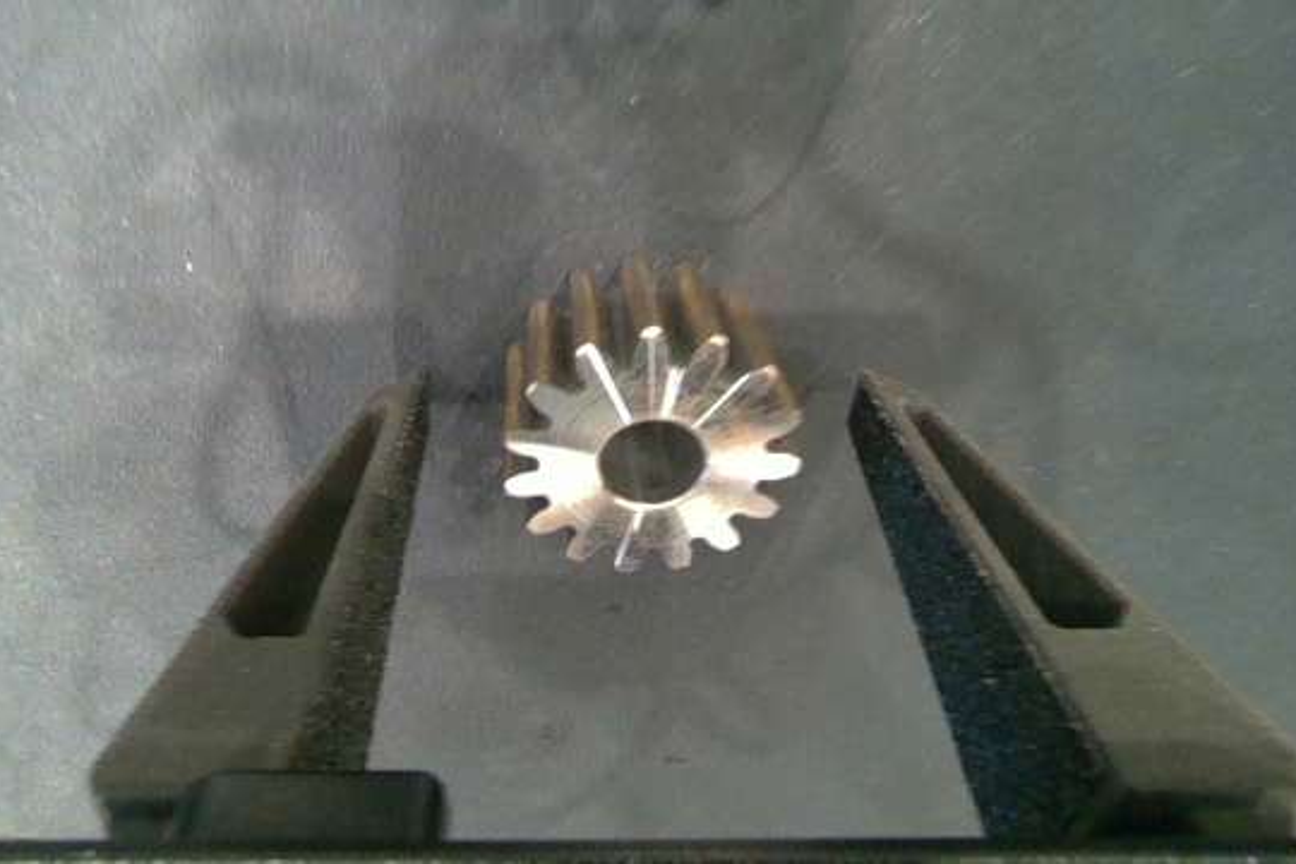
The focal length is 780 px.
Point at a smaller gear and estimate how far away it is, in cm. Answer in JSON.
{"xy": [644, 464], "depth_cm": 11.3}
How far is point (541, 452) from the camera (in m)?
0.108
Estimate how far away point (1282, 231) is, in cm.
11.8
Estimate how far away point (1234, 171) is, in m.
0.112
